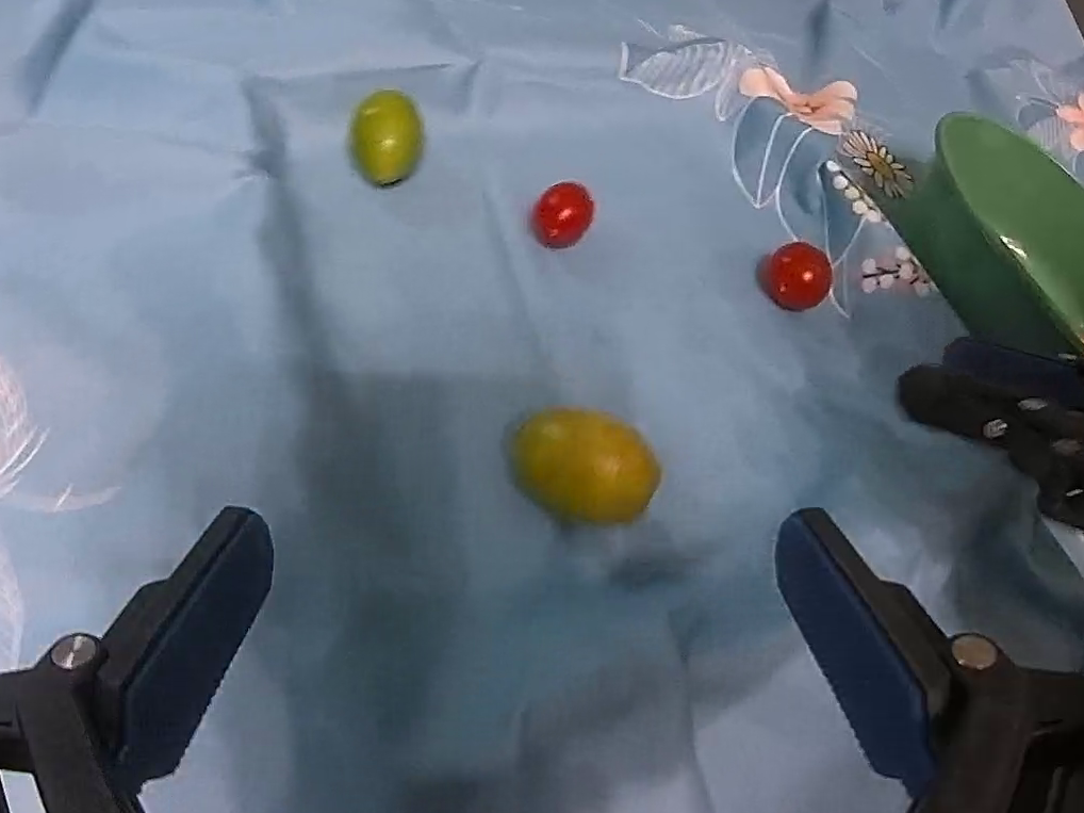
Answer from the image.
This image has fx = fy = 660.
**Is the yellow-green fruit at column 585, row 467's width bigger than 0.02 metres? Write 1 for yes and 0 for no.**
1

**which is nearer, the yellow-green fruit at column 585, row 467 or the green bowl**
The yellow-green fruit.

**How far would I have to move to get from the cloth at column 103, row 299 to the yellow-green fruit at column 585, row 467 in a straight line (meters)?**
Around 0.182 metres.

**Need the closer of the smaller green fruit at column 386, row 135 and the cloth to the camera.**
The cloth.

